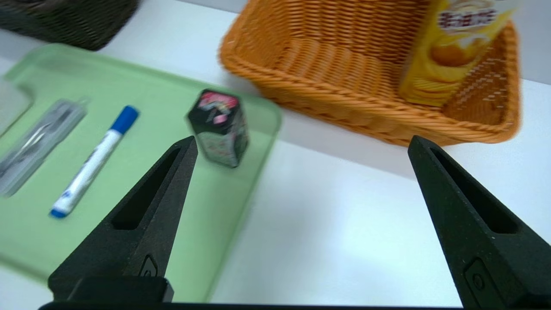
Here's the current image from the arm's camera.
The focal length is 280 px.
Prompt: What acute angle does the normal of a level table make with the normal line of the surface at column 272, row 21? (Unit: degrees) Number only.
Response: 75

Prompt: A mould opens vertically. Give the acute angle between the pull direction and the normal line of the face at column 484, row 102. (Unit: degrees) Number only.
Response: 77

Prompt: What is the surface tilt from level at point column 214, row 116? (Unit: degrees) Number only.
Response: 1

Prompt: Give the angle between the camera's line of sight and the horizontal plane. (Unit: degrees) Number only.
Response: 60

